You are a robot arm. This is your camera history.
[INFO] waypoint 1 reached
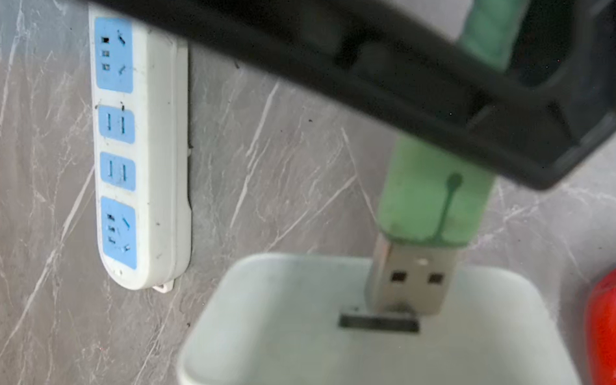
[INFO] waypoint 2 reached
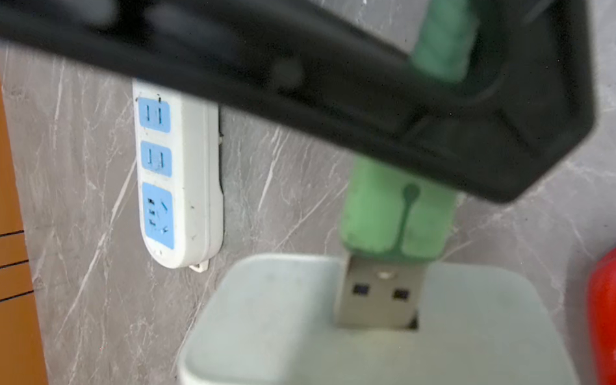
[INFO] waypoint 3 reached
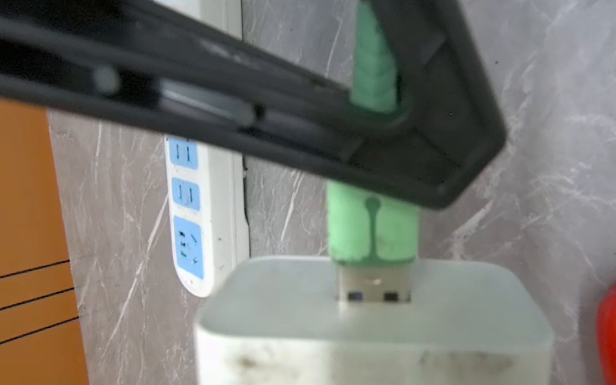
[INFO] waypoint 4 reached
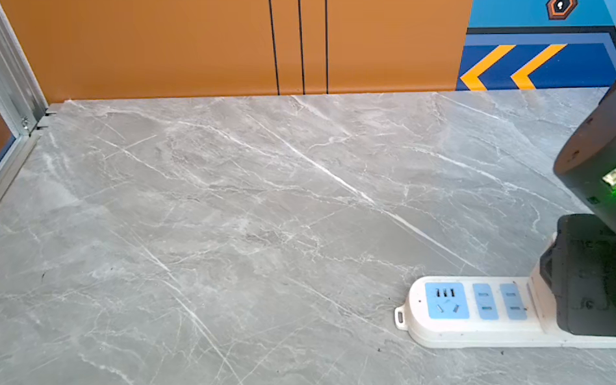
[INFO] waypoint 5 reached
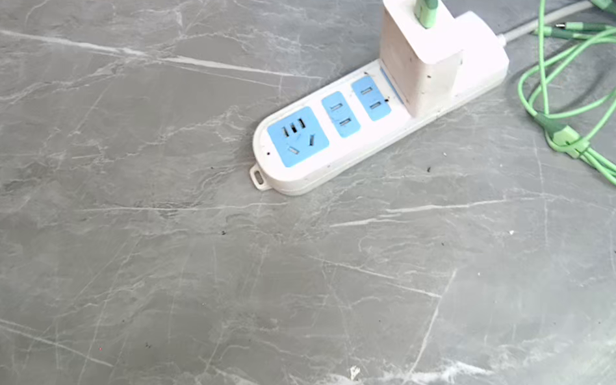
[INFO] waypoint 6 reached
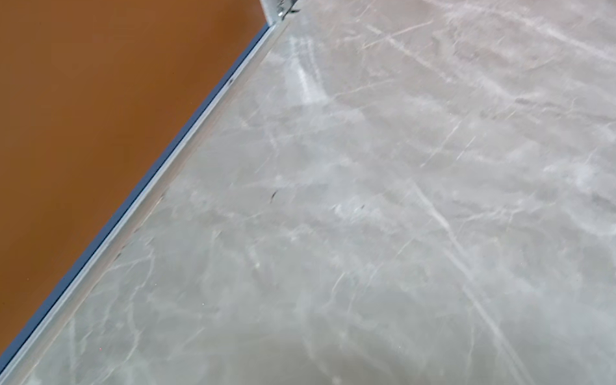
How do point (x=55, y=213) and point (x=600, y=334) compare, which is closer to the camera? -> point (x=600, y=334)
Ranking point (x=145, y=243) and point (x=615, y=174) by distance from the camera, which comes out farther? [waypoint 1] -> point (x=145, y=243)
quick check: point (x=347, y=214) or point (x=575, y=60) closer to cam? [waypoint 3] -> point (x=347, y=214)
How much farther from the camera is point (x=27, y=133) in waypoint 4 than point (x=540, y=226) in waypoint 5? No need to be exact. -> 34 centimeters
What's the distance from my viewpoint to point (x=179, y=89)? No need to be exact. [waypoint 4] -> roughly 66 centimeters
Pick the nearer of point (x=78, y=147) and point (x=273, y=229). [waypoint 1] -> point (x=273, y=229)
